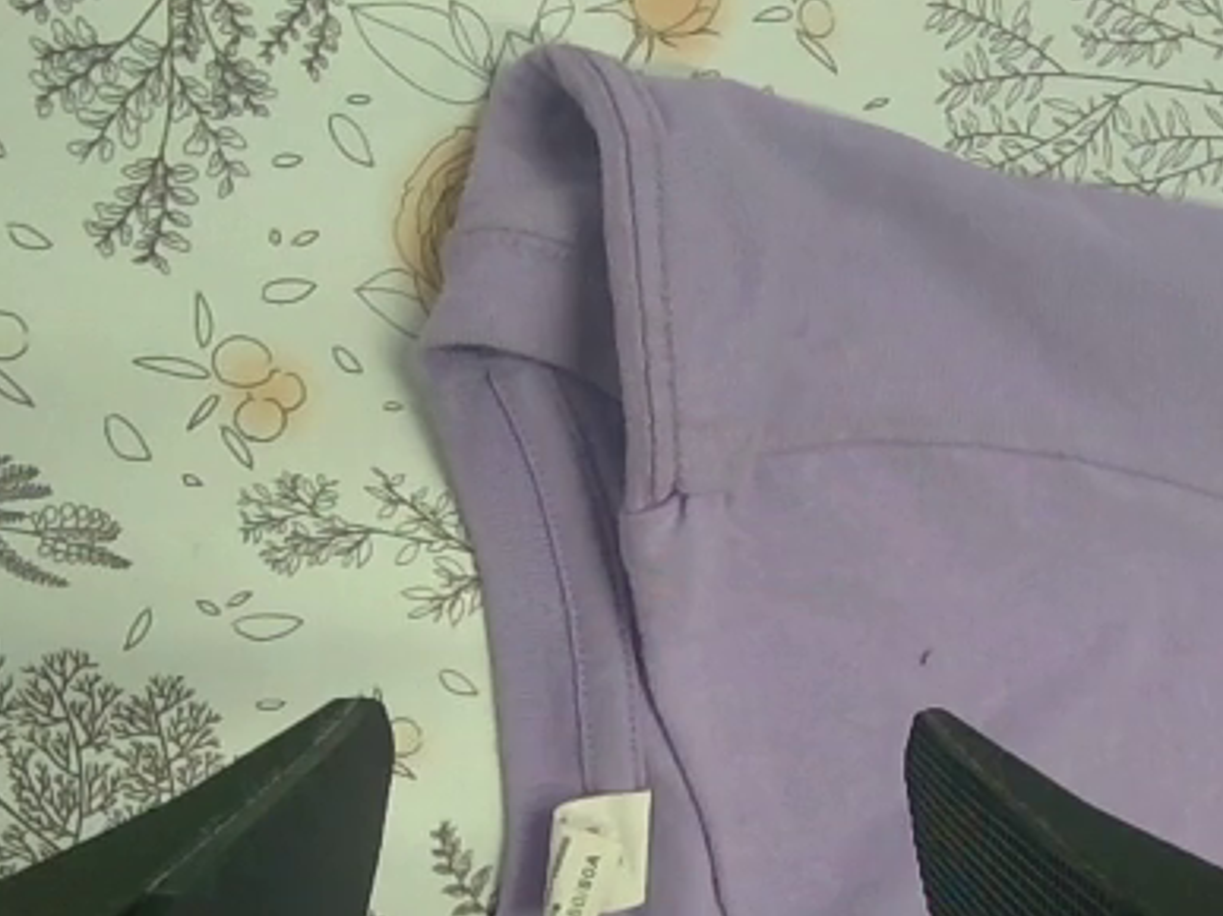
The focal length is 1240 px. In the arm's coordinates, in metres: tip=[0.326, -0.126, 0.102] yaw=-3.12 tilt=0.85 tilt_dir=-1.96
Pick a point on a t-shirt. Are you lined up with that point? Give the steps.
T-shirt: at (845, 431)
Spot straight below the gripper: (446, 634)
Offset right in the image ≈ 0.082 m
Offset up in the image ≈ 0.037 m
Image right, in the arm's axes = (cos(yaw), sin(yaw)) = (cos(-3.12), sin(-3.12)) = (-1.000, -0.022)
Image up, in the arm's axes = (-sin(yaw), cos(yaw)) = (0.022, -1.000)
Move = offset right * image right + offset up * image up = 0.082 * (-1.000, -0.022) + 0.037 * (0.022, -1.000) = (-0.081, -0.039) m
New position = tip + move = (0.326, -0.126) + (-0.081, -0.039) = (0.245, -0.165) m
Length of the move = sqrt((-0.081)^2 + (-0.039)^2) = 0.090 m
Lined up (within 0.02 m)? 0.090 >= 0.02, so no
